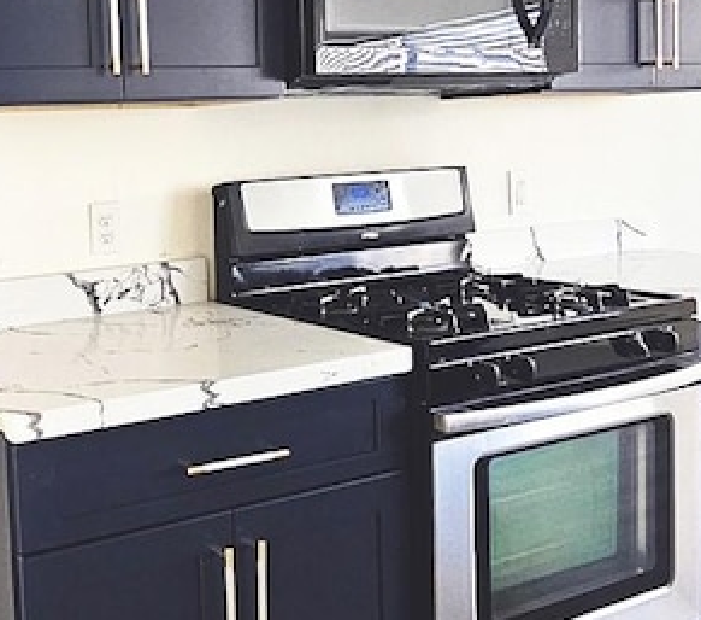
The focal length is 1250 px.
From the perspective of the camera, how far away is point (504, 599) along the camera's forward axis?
8.06ft

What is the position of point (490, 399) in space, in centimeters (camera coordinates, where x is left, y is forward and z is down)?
(-26, 236, 16)

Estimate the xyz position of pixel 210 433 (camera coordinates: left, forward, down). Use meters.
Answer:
(0.23, 2.07, 0.20)

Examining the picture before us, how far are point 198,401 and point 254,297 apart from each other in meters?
0.80

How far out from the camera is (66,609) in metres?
1.97

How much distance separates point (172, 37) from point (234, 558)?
0.97 metres

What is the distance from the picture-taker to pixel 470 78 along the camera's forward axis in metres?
2.71

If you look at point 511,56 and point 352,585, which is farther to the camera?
point 511,56

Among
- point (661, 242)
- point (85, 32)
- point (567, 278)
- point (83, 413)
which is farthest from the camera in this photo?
point (661, 242)

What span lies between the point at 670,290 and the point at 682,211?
96 centimetres

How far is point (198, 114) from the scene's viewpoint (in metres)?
2.82

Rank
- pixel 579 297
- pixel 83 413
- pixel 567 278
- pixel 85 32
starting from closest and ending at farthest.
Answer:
1. pixel 83 413
2. pixel 85 32
3. pixel 579 297
4. pixel 567 278

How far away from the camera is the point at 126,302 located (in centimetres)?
273

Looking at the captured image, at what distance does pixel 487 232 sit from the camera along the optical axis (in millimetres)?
3326

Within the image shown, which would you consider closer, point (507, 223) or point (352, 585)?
point (352, 585)

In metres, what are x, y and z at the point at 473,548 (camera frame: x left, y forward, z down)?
(-0.23, 2.37, 0.44)

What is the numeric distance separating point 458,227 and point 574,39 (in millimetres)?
587

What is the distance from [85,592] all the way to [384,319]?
842mm

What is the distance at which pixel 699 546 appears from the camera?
2800 mm

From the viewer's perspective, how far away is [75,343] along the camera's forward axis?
2.41 meters

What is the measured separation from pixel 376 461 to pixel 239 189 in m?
0.80

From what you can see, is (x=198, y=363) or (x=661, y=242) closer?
(x=198, y=363)

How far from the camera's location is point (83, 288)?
268cm
